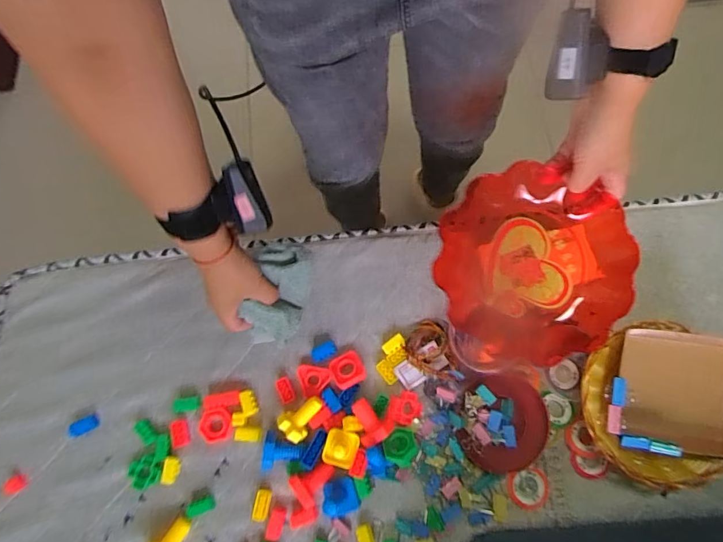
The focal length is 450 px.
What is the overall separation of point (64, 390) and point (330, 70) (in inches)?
21.79

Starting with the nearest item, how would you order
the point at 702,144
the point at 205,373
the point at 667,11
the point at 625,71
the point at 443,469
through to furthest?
the point at 667,11
the point at 625,71
the point at 443,469
the point at 205,373
the point at 702,144

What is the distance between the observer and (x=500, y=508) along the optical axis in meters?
0.55

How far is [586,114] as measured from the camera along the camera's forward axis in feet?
1.35

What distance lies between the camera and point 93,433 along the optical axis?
636 mm

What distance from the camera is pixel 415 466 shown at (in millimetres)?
569

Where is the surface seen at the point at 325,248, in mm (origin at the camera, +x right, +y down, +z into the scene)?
(-51, -33, 675)

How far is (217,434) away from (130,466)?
0.11 metres

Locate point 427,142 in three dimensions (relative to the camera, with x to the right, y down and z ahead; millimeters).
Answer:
(132, -251, 866)

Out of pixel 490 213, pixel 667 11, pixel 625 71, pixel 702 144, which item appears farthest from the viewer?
pixel 702 144

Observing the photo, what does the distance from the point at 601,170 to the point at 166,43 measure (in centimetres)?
39.6

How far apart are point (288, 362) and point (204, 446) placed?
15.4cm

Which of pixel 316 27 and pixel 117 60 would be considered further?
pixel 316 27

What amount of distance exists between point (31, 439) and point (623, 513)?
778 millimetres

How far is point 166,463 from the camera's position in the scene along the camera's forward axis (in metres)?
0.61

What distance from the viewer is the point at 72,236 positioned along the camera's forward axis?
1.59m

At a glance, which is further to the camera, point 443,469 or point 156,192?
point 443,469

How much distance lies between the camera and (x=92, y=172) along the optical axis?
66.55 inches

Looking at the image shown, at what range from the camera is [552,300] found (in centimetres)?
49.4

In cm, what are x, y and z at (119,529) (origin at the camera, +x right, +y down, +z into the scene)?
(-30.7, 33.3, 60.4)

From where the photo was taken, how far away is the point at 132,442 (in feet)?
2.07

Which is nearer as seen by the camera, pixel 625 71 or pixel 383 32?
pixel 625 71

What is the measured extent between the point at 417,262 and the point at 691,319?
1.285 feet
